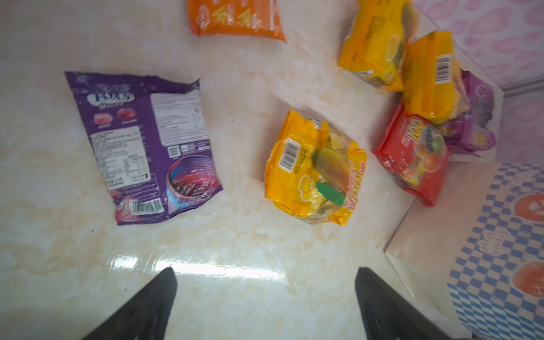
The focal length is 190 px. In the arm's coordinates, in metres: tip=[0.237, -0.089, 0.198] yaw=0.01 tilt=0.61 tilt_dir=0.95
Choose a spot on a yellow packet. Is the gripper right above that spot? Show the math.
Yellow packet: pixel (314, 168)
Where the gripper would land: (211, 211)
Gap right in the image ≈ 0.142 m
Gap up in the image ≈ 0.058 m
Image right, in the arm's axes = (cos(yaw), sin(yaw)) = (cos(0.01), sin(0.01)) = (1.000, 0.010)
Image up, in the arm's axes = (-sin(yaw), cos(yaw)) = (-0.010, 1.000)
Move = gap right × image right + gap up × image up = 0.142 × (1.000, 0.010) + 0.058 × (-0.010, 1.000) = (0.141, 0.059) m
Target = tip + move = (0.237, -0.089) + (0.141, 0.059) = (0.378, -0.030) m
Distance to move = √(0.141² + 0.059²) = 0.153 m
Lined up (within 0.02 m)? 0.153 ≥ 0.02, so no
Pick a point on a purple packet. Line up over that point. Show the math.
Purple packet: pixel (147, 147)
Where the gripper would land: (211, 211)
Gap right in the image ≈ -0.075 m
Gap up in the image ≈ 0.078 m
Image right, in the arm's axes = (cos(yaw), sin(yaw)) = (cos(0.01), sin(0.01)) = (1.000, 0.010)
Image up, in the arm's axes = (-sin(yaw), cos(yaw)) = (-0.010, 1.000)
Move = gap right × image right + gap up × image up = -0.075 × (1.000, 0.010) + 0.078 × (-0.010, 1.000) = (-0.076, 0.077) m
Target = tip + move = (0.237, -0.089) + (-0.076, 0.077) = (0.161, -0.012) m
Distance to move = √((-0.076)² + 0.077²) = 0.108 m
Lined up already (within 0.02 m)? 0.108 ≥ 0.02, so no
